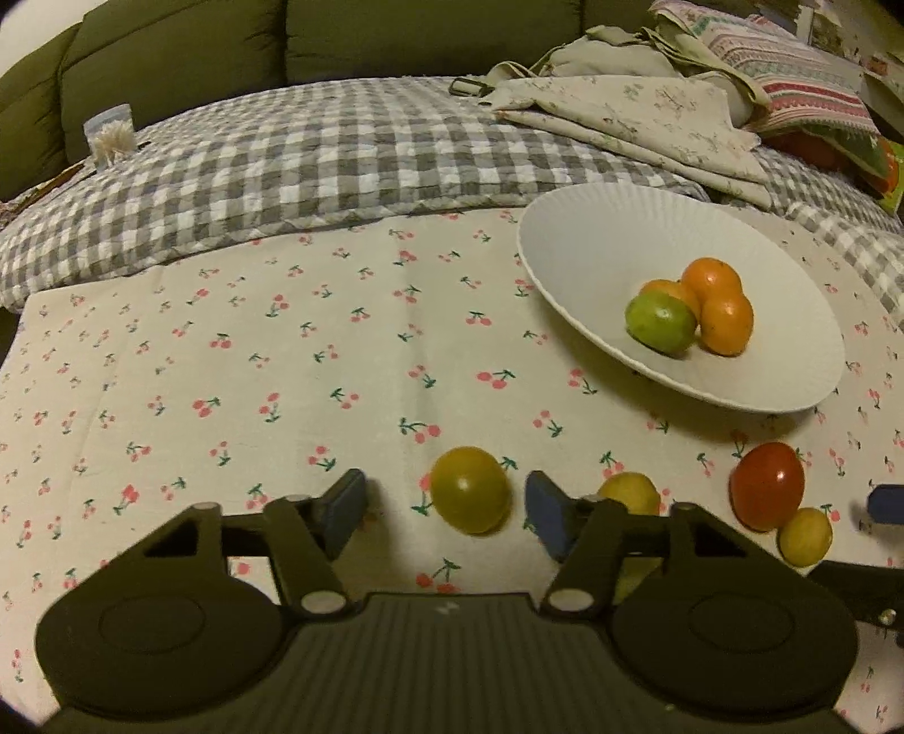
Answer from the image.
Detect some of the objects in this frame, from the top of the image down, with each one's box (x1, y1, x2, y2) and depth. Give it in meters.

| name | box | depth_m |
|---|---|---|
| green sofa cushion | [286, 0, 582, 84] | 0.567 |
| floral cloth | [481, 75, 772, 209] | 0.372 |
| checkered blanket | [0, 78, 901, 312] | 0.283 |
| white bowl | [518, 184, 845, 413] | 0.242 |
| floral cloth | [0, 209, 904, 732] | 0.205 |
| orange fruit | [680, 257, 742, 305] | 0.206 |
| orange fruit | [640, 279, 701, 322] | 0.194 |
| green fruit | [625, 291, 697, 356] | 0.177 |
| orange fruit | [700, 291, 754, 356] | 0.181 |
| red tomato | [729, 442, 805, 532] | 0.129 |
| yellow-green tomato | [430, 447, 511, 535] | 0.143 |
| green fruit | [598, 472, 660, 515] | 0.137 |

